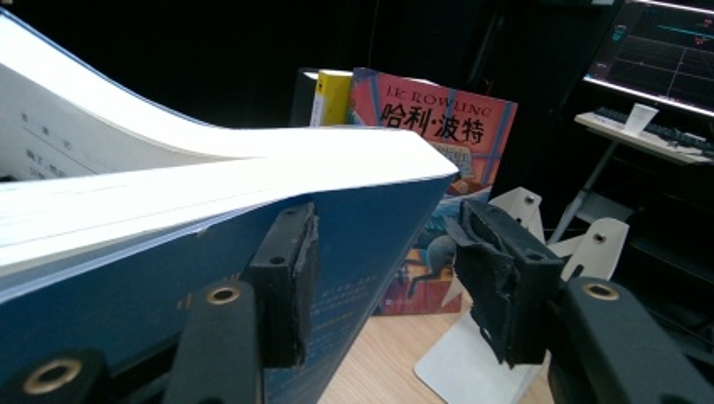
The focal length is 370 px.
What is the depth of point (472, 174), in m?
0.386
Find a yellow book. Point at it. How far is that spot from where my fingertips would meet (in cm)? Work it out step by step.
Where the fingertips would meet: pixel (385, 223), depth: about 11.2 cm
Yellow book: pixel (334, 85), depth: about 33.1 cm
Forward = object depth - fingertip depth = 33.1 - 11.2 = 21.9 cm
Right of the fingertips: about -2.9 cm
Down from the fingertips: about -11.2 cm
Distance = sqrt(forward^2 + right^2 + down^2) = sqrt(21.9^2 + (-2.9)^2 + (-11.2)^2) = 24.8 cm
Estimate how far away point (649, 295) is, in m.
1.691
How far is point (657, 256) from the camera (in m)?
1.234
